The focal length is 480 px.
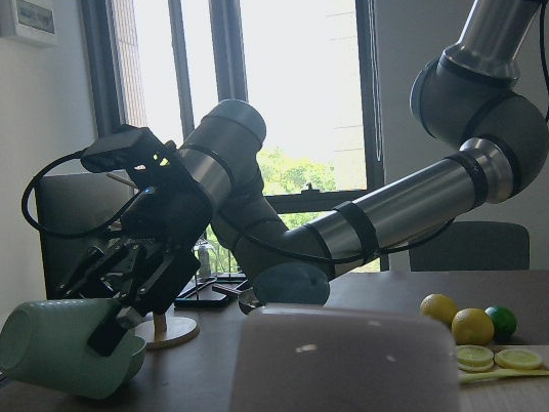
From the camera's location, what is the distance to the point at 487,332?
739 mm

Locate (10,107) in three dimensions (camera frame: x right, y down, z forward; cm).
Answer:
(-109.0, -40.8, 202.3)

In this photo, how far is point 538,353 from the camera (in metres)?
0.700

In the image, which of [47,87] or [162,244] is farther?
[47,87]

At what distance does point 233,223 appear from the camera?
534 mm

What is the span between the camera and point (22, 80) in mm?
2105

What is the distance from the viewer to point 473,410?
1.870 feet

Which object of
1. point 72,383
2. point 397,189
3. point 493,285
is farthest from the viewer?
point 493,285

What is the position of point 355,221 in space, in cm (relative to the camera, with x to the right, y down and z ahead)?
(8.9, 1.7, 51.8)

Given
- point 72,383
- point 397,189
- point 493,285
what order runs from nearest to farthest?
point 72,383 < point 397,189 < point 493,285

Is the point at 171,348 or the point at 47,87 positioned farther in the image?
the point at 47,87

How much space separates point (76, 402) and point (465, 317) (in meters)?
0.625

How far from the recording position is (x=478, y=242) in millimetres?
1643

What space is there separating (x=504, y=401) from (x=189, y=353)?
0.546 m

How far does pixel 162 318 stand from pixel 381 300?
480mm

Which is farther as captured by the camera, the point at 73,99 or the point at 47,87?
the point at 73,99

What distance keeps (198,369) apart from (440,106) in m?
0.579

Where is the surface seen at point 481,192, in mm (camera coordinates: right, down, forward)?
(241, -16, 547)

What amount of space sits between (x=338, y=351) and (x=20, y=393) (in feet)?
2.846

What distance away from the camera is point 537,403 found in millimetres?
570

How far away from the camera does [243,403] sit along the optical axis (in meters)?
0.100

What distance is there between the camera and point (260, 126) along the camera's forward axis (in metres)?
0.559

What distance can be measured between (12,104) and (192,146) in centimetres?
185.7
